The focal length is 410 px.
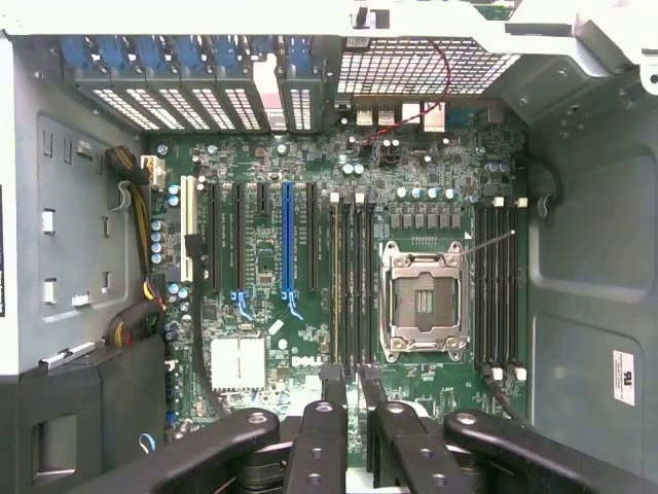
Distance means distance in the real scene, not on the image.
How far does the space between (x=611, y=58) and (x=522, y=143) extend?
0.144m

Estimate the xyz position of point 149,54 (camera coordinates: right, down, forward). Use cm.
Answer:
(-9.8, -10.9, 22.0)

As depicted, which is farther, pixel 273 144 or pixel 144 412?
pixel 273 144

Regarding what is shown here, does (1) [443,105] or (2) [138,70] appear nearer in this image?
(2) [138,70]

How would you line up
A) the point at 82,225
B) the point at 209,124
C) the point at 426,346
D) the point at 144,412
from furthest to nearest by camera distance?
the point at 426,346, the point at 209,124, the point at 144,412, the point at 82,225

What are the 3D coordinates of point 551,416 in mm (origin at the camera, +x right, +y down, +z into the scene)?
(178, 131, 319)

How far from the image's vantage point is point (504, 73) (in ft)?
0.892

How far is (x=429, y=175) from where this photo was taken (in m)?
0.346

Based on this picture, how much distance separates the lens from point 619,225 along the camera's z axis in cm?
25.1

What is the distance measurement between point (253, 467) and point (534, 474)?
0.061 meters

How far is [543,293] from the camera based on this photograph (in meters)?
0.331

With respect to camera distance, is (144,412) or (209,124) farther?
(209,124)

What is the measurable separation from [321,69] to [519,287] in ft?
0.807

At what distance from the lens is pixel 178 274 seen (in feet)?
1.099

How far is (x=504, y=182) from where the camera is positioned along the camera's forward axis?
349 mm

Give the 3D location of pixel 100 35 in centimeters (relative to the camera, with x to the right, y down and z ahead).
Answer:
(-12.0, -11.4, 21.1)

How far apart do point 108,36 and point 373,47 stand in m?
0.144

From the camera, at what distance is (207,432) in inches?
3.64

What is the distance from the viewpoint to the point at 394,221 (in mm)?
340

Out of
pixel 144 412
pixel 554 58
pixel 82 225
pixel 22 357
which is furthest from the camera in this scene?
pixel 144 412

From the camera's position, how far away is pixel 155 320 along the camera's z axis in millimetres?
310

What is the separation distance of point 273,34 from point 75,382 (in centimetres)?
20.7

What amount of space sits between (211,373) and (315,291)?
11.1cm
